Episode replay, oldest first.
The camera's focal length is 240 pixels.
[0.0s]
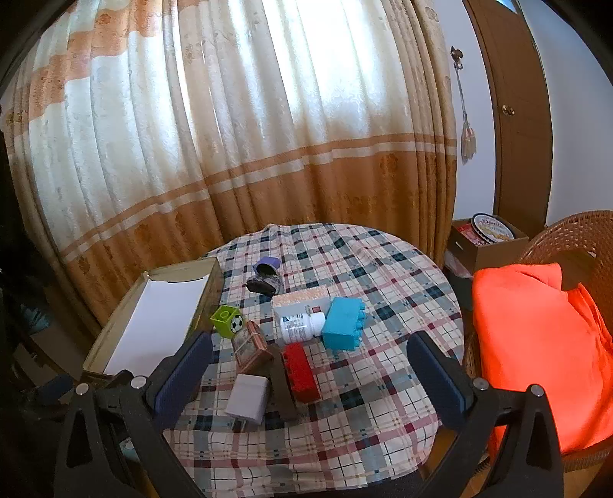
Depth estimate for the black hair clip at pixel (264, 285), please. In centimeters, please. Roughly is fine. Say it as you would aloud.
thirty-eight centimetres
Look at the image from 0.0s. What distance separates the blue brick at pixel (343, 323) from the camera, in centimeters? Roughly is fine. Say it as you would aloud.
twenty-seven centimetres
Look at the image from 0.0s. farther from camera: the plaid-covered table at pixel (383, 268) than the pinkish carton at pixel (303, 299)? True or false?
true
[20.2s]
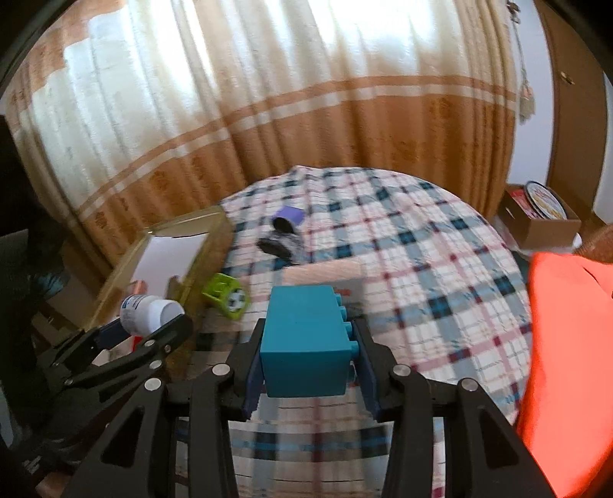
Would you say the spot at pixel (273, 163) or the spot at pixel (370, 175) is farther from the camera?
the spot at pixel (273, 163)
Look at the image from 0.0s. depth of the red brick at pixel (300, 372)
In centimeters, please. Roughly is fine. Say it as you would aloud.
twenty-two centimetres
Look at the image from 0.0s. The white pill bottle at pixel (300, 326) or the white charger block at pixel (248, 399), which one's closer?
the white charger block
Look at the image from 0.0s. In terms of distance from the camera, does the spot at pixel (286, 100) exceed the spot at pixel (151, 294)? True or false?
true
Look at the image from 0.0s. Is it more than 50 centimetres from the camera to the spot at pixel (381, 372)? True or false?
false
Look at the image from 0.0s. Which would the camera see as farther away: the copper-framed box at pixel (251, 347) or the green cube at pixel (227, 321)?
the green cube
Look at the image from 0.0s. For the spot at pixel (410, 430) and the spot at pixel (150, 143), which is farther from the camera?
the spot at pixel (150, 143)
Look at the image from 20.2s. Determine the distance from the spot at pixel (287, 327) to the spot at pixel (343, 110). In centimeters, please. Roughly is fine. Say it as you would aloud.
fifty-eight centimetres
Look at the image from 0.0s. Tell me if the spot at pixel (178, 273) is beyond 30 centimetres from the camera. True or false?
true
